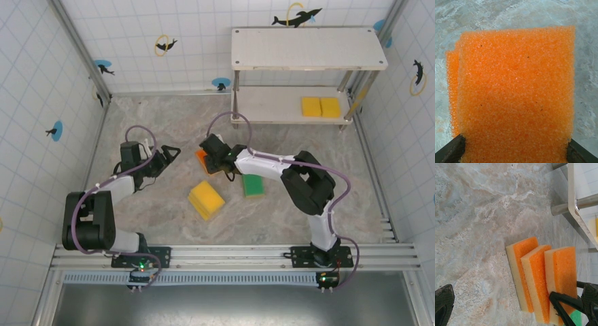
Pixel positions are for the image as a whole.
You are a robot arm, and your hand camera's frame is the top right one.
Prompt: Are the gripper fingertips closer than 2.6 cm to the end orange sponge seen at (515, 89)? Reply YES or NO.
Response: NO

